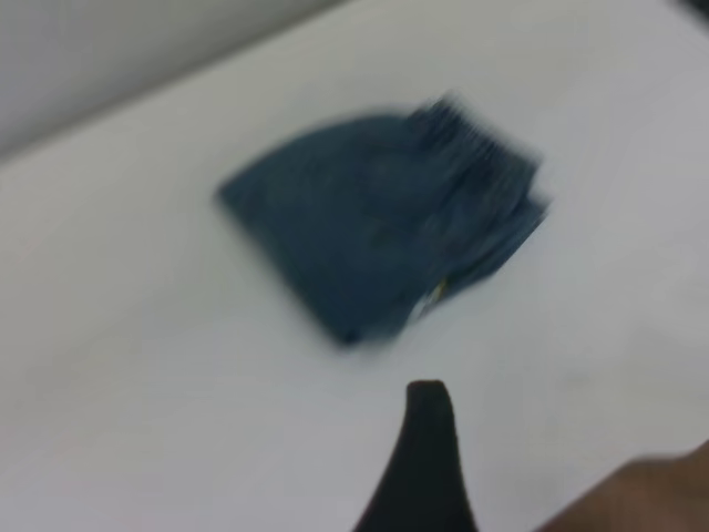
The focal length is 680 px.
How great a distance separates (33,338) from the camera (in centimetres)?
49.9

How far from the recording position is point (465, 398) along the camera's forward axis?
0.471 m

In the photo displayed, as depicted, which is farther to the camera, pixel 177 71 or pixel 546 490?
pixel 177 71

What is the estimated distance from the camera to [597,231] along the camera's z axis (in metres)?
0.546

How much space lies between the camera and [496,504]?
43.9 centimetres

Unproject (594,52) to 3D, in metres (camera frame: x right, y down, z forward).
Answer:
(0.221, -0.212, 0.654)

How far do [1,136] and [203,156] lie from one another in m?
0.169

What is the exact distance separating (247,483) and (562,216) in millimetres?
318

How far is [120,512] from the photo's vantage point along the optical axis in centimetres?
43.7

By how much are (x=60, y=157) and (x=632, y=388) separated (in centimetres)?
49.0

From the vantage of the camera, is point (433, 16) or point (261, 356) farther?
point (433, 16)

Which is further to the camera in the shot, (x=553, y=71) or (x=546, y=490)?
(x=553, y=71)

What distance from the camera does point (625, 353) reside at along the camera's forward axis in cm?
48.9

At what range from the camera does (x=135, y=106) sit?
0.612 meters

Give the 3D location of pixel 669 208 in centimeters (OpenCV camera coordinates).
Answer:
(24.9, -5.3, 55.5)

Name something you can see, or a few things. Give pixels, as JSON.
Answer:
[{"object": "pants", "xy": [377, 222]}]

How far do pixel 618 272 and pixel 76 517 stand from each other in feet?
1.372

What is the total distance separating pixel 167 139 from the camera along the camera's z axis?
59.6cm
